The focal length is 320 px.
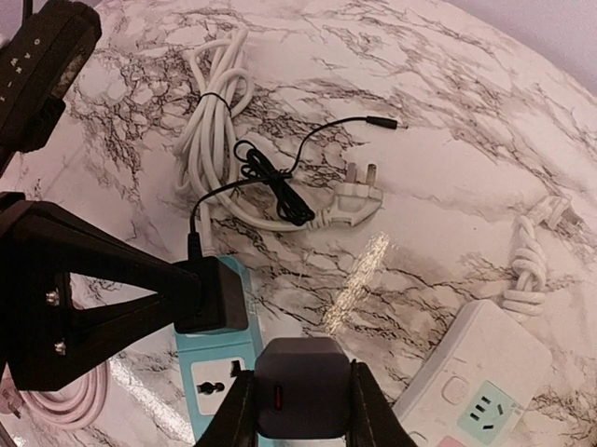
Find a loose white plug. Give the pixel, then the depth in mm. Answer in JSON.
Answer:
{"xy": [350, 200], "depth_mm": 210}

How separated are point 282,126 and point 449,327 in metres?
0.206

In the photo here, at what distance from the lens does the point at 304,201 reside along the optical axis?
22.0cm

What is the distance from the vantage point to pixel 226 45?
0.954ft

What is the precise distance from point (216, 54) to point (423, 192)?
0.781 feet

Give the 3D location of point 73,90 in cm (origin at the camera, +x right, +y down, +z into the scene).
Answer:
(-26.8, -16.1, 31.2)

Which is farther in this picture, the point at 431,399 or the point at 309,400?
the point at 431,399

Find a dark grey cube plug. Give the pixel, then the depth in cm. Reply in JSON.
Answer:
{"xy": [300, 384], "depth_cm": 8.4}

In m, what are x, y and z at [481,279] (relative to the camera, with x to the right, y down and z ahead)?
(0.142, 0.044, 0.209)

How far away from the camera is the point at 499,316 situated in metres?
0.171

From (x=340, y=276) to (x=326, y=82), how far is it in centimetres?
17.8

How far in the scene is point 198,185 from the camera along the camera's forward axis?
8.79 inches

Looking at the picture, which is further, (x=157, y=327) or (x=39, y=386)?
(x=157, y=327)

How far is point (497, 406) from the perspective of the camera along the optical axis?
0.494ft

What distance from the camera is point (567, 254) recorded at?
20.7cm

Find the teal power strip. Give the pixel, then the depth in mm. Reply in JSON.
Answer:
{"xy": [218, 374], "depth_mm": 173}

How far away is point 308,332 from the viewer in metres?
0.207

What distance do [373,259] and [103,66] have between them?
1.240ft

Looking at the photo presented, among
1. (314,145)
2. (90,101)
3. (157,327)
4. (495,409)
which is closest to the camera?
(157,327)

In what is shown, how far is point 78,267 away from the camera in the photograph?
0.094 meters
